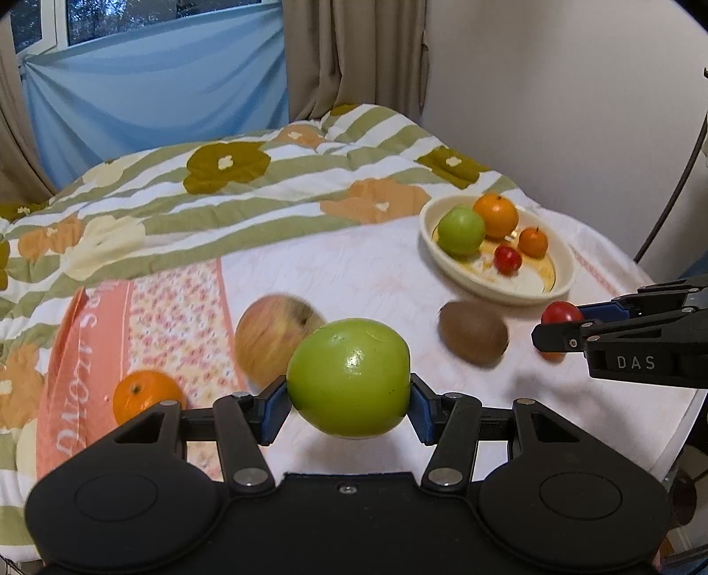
If this photo were flipped left to right, would the small red tomato at <507, 260> appear to the left or right of the green apple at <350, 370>?
[A] left
[B] right
A
Which side of the green apple, right or left from the camera's view, can a gripper come in from sideways with no risk of bumping the small red tomato at <507, 260>?
[A] right
[B] left
B
If the rule is 'grab the green apple unless it is farther from the camera than the pale apple-like fruit at <276, 322>', should the green apple be grabbed?
[A] no
[B] yes
B
